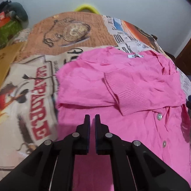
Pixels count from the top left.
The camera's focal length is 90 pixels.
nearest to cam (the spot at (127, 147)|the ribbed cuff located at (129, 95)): The spot at (127, 147)
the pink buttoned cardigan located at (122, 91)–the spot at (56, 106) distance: 11 centimetres
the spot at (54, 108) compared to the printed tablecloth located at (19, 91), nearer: The spot at (54, 108)
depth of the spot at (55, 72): 23 centimetres
